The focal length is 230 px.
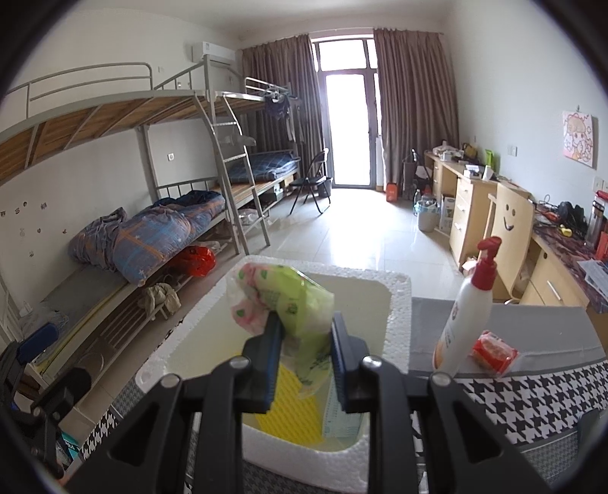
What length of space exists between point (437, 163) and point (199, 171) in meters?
2.93

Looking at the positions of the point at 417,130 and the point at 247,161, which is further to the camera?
the point at 417,130

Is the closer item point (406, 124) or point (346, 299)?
point (346, 299)

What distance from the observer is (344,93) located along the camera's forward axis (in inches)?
114.11

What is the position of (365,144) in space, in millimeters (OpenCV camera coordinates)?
(951, -1784, 3249)

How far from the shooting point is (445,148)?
2.22 m

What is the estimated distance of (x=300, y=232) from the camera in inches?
96.40

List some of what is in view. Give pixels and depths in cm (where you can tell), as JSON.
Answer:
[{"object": "yellow ribbed sponge", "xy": [289, 410]}, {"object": "pale flat packet", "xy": [342, 418]}, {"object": "small red packet", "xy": [494, 352], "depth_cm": 23.3}, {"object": "pump bottle", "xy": [467, 308], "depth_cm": 19.3}, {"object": "houndstooth-covered counter", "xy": [532, 403]}, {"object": "white foam box", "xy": [399, 304], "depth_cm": 16.7}]

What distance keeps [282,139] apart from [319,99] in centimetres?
88.4

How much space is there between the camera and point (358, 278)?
0.20 m

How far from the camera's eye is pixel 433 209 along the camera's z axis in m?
2.07

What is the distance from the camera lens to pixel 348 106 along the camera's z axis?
3.00 metres

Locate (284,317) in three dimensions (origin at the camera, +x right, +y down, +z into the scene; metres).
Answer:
(-0.010, 0.028, 0.110)

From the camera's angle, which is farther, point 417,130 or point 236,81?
point 236,81

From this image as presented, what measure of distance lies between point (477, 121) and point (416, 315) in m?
2.89

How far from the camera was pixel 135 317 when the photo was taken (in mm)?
1296

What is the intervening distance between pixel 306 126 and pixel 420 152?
1760 mm

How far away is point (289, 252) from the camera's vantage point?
2.12m
